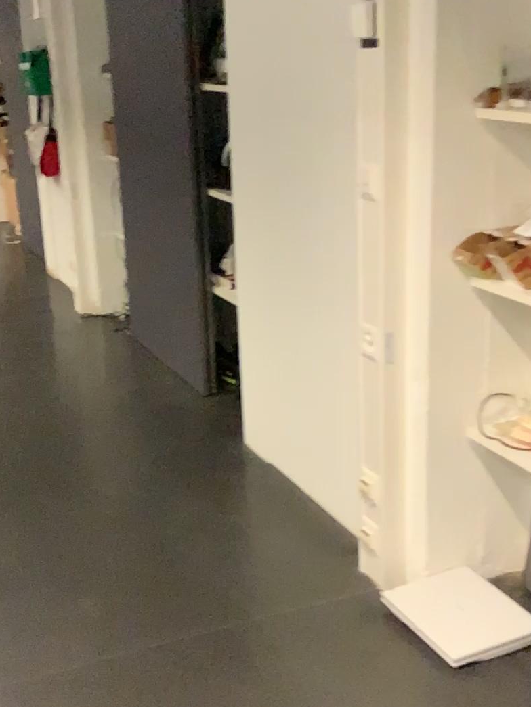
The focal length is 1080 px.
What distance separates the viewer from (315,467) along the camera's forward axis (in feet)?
11.4

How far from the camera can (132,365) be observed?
482cm

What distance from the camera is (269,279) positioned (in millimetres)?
3477

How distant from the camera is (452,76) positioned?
253 cm

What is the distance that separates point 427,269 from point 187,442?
158cm

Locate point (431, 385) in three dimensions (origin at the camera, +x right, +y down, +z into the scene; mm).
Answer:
(419, 83, 2756)

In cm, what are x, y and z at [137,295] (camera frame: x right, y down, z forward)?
(-59, -27, 496)

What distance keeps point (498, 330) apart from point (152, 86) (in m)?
2.25

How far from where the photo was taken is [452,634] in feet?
8.67

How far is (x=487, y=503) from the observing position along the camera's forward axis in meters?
2.89

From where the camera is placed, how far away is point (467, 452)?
283 cm

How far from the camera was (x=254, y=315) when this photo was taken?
3.59 metres

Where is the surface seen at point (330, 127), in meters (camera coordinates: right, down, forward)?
(0.18, -0.65, 3.10)

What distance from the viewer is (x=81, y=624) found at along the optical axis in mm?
2809
